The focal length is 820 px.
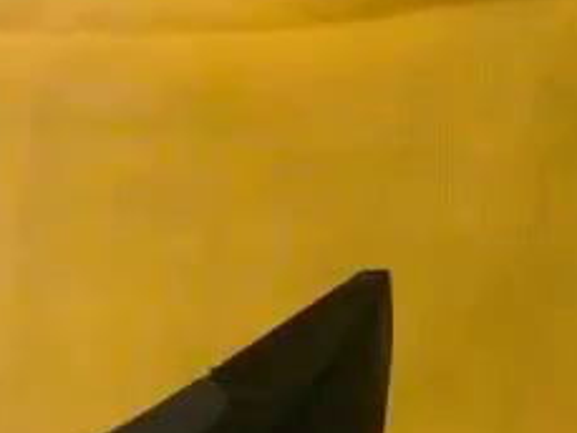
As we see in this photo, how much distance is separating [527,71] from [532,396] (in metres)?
0.07

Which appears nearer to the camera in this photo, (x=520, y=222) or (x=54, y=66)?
(x=520, y=222)

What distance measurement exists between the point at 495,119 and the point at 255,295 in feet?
0.22

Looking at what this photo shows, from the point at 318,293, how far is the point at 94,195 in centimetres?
6.2

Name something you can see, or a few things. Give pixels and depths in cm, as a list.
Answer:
- cloth (298,81): 19.5 cm

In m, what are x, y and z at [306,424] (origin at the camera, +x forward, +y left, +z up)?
(0.071, -0.002, -0.017)

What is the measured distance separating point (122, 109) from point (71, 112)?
0.01 m

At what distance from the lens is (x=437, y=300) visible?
0.590 feet

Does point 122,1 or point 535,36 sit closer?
point 535,36

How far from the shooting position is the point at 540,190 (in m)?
0.17

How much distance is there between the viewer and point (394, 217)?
184 mm

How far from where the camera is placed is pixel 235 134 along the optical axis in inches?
7.88

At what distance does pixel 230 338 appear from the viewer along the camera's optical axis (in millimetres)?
197

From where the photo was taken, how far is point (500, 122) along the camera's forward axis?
176 millimetres

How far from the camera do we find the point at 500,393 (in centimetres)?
17.5

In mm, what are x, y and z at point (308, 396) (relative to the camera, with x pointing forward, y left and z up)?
(71, -2, -15)

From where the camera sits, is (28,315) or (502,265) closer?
(502,265)

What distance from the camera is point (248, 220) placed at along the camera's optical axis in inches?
7.78
